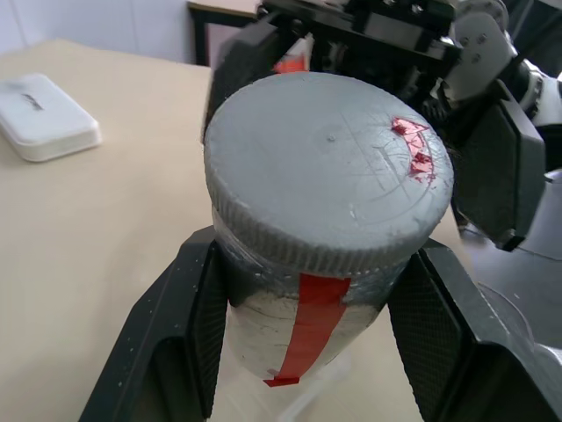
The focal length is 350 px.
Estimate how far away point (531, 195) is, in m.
0.10
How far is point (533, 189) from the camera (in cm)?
9.6
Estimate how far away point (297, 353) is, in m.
0.09
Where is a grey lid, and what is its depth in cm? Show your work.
Position in the image: (314, 185)
Edge pixels: (206, 174), (452, 174)
Size in the image = 452 - 206 = 246 px
Actual size ≈ 4.6 cm
Depth = focal length · actual size / size in the image = 350 · 4.6 / 246 = 6.5 cm
